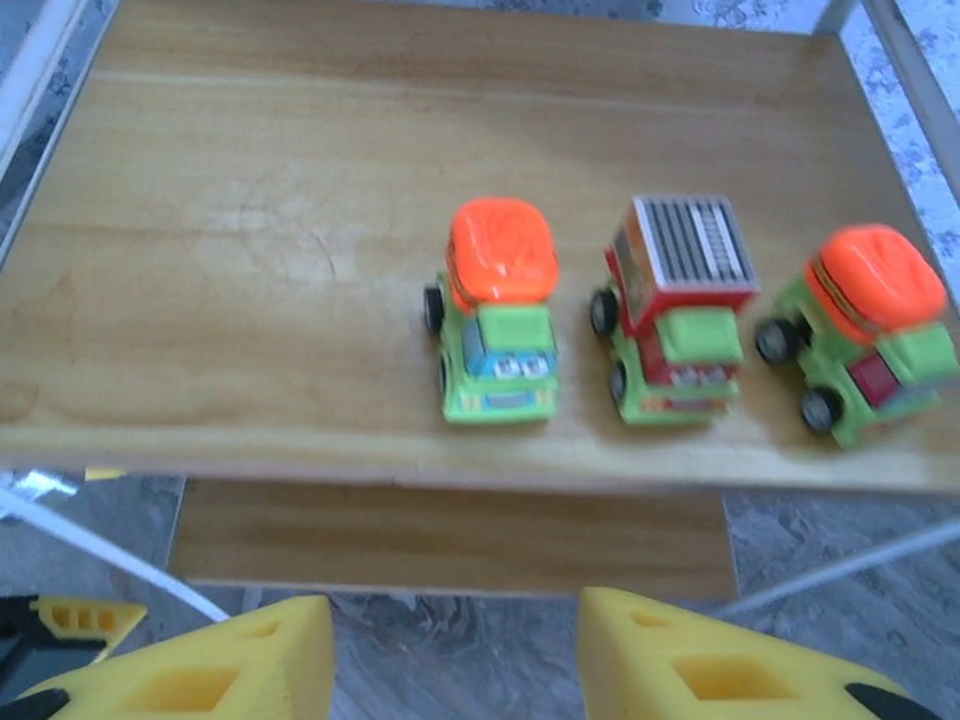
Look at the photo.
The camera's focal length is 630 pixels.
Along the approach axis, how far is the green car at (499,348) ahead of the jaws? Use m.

0.065 m.

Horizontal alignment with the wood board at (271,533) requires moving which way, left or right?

Left.

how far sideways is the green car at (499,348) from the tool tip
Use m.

Right 0.011 m.

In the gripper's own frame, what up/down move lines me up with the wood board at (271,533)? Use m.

Down 0.133 m.

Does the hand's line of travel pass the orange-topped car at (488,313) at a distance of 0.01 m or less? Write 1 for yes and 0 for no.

0

